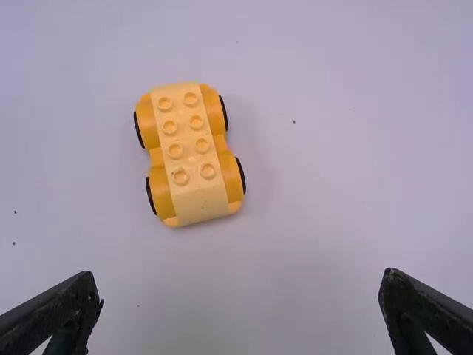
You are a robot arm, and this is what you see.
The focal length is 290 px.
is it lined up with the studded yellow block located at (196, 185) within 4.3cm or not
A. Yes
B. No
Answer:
A.
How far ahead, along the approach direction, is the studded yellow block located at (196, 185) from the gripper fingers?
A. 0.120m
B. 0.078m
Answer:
B.
